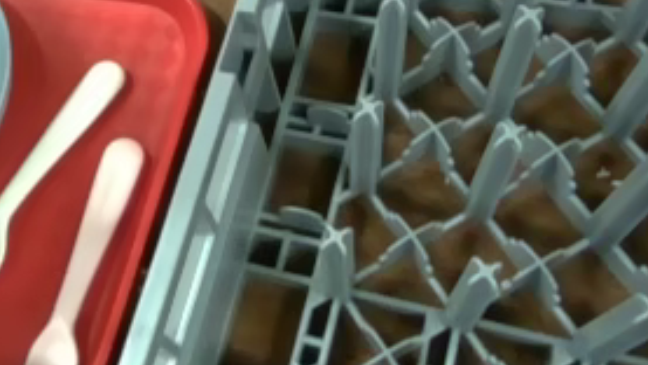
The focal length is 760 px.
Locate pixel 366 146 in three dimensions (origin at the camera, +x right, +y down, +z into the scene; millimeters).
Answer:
(16, -16, 333)

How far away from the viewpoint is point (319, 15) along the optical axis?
15.76 inches

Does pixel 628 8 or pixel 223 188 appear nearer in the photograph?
pixel 223 188

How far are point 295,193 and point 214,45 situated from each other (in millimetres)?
99

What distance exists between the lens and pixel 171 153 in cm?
37.4

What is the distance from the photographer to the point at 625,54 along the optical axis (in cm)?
39.1

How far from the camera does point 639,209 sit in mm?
337

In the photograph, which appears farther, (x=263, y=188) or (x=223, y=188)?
(x=263, y=188)

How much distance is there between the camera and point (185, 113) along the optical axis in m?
0.382

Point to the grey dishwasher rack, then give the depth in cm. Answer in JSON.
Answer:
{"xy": [256, 253], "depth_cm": 36.0}

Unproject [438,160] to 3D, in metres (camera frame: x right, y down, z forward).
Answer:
(0.052, -0.010, 0.371)

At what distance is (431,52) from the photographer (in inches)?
14.77

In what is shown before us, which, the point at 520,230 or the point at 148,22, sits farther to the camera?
the point at 148,22

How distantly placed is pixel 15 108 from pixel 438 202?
0.231 m

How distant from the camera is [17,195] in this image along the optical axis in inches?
14.57

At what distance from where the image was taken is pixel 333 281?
33.7 cm

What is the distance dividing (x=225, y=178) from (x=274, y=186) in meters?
0.060

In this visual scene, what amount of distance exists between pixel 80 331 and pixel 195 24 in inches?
6.69
